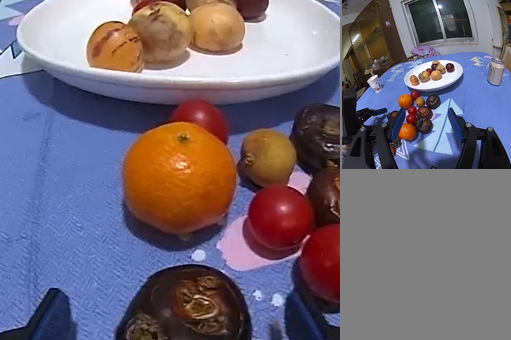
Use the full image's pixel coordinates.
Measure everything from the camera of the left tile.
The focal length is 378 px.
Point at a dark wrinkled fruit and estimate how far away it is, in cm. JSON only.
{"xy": [183, 334], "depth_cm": 11.0}
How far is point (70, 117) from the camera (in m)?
0.222
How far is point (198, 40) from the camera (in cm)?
25.8
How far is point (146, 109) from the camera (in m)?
0.226
